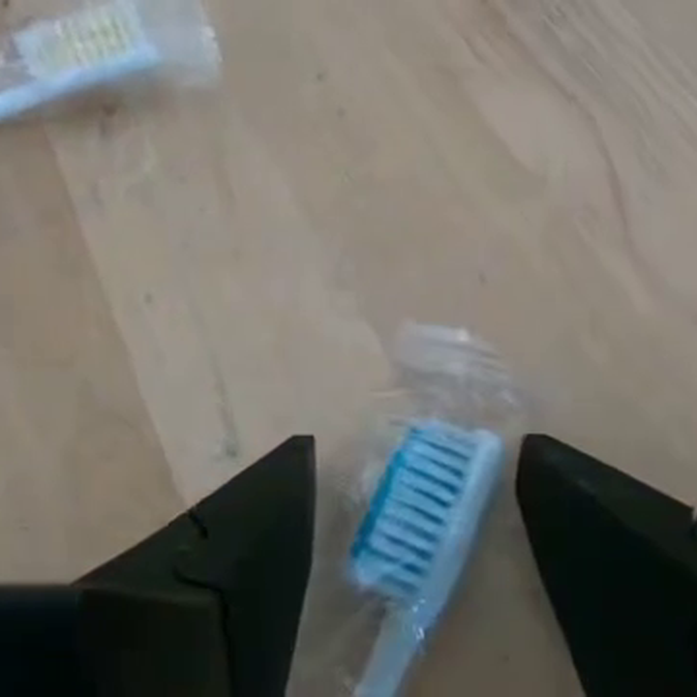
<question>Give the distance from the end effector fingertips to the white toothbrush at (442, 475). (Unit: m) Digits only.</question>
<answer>0.014</answer>
